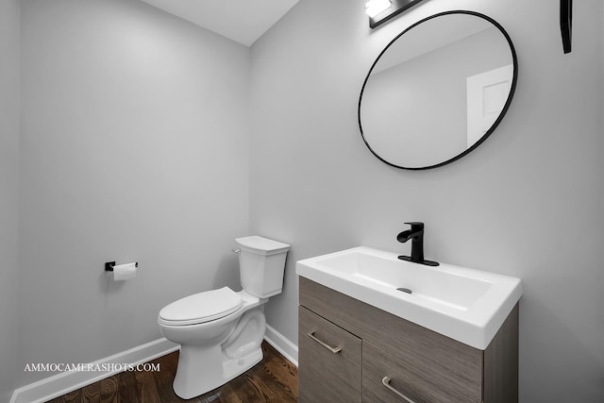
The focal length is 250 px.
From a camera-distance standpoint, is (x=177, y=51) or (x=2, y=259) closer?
(x=2, y=259)

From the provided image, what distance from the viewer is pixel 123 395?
4.75 feet

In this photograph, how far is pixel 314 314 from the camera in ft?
3.29

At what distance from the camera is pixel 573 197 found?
765mm

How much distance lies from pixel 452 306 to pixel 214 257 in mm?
1758

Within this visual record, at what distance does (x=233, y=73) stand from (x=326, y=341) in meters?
2.18

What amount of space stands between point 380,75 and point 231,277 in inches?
75.4

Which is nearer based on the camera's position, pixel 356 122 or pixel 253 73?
pixel 356 122

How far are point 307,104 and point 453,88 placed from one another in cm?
90

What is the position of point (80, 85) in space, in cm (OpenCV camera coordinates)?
(-137, -72, 153)

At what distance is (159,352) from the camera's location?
1.82m

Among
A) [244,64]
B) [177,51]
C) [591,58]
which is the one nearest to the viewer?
[591,58]

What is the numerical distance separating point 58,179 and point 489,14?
7.51 ft

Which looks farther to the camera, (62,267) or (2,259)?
(62,267)

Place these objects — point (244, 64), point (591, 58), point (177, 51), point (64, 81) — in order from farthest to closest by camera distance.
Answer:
point (244, 64) > point (177, 51) > point (64, 81) > point (591, 58)

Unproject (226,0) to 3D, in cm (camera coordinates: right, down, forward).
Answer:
(-52, -139, 171)

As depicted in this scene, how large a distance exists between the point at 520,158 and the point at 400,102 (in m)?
0.54

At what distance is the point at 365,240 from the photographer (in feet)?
4.36

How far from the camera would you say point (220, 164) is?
2113 mm

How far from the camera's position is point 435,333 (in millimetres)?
633

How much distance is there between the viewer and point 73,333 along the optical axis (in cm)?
153

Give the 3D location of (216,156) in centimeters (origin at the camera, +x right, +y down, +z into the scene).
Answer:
(-72, -38, 209)

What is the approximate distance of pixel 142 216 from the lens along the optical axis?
1.77 meters
